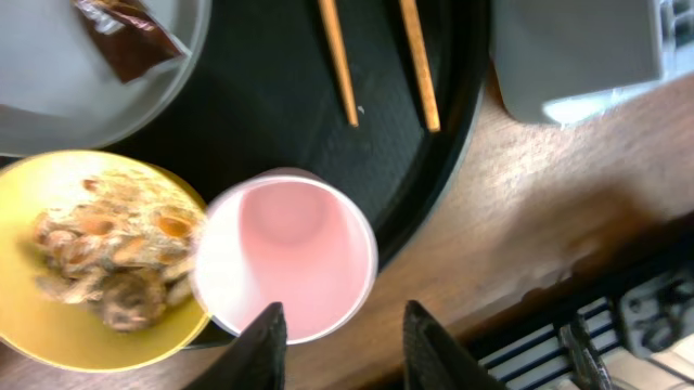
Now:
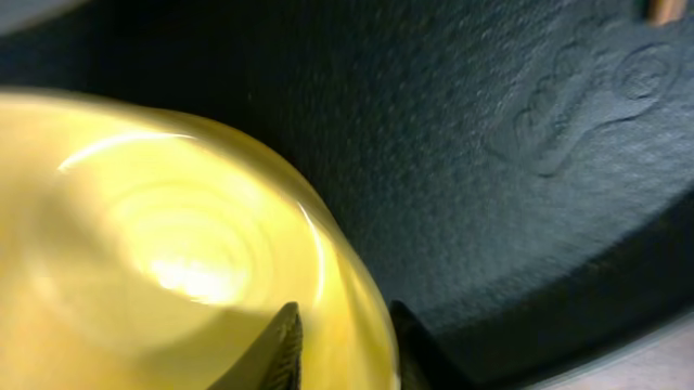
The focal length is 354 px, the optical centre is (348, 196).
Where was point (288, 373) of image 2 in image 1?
on the gripper
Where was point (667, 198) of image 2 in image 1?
[400, 185]
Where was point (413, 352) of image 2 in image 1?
on the gripper
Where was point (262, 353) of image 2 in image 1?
on the gripper
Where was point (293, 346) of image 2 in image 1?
on the gripper
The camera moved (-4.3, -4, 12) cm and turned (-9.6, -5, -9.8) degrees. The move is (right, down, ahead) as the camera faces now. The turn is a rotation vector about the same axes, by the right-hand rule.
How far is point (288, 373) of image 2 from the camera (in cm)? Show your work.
In image 1: it moves with the camera, so can't triangulate
Depth by eye ≈ 7.6 cm
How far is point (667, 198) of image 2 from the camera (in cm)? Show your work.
In image 1: (400, 185)
Lens distortion: small
Corrected for the turn = (400, 185) rotated by (9.6, 5, 9.8) degrees = (440, 136)
Parallax in x = 440 − 667 = -227 px
Pixels from centre = 440 − 348 = 92 px
Depth = (focal length × move right − pixels from centre × move ahead) ÷ parallax = (354 × (-4.3) − 92 × 12) ÷ (-227) = (-1522.2 − 1104) ÷ (-227) = -2626.2 ÷ (-227) = 11.6 cm
